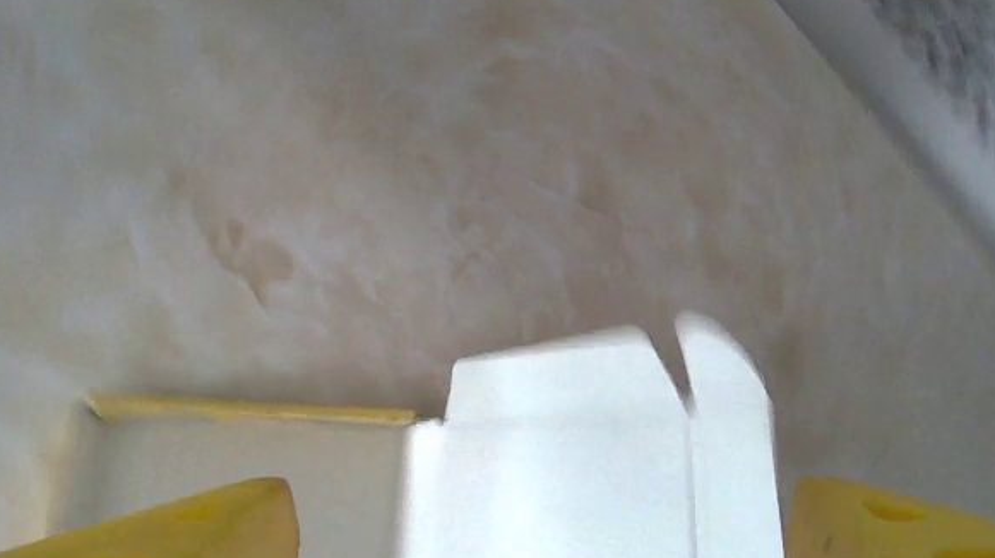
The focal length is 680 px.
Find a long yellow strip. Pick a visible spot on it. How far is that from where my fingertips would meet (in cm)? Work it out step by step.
Where the fingertips would meet: pixel (544, 511), depth ≈ 9.3 cm
Long yellow strip: pixel (112, 408), depth ≈ 28.8 cm
Ahead = object depth − fingertip depth = 28.8 − 9.3 = 19.5 cm
Right of the fingertips ≈ -18.5 cm
Down from the fingertips ≈ 3.0 cm
Total distance = √(ahead² + right² + down²) = √(19.5² + (-18.5)² + 3.0²) = 27.0 cm
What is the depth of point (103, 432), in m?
0.284
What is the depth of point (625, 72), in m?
0.448
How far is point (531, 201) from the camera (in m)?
0.393
